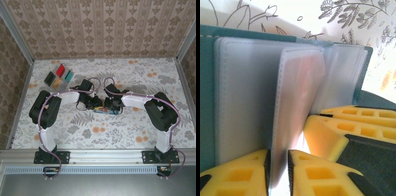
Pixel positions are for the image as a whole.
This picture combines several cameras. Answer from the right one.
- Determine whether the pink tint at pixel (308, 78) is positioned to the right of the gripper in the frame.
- Yep.
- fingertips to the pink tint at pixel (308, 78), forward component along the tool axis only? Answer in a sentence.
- The along-axis distance from the fingertips to the pink tint at pixel (308, 78) works out to 0.023 meters.
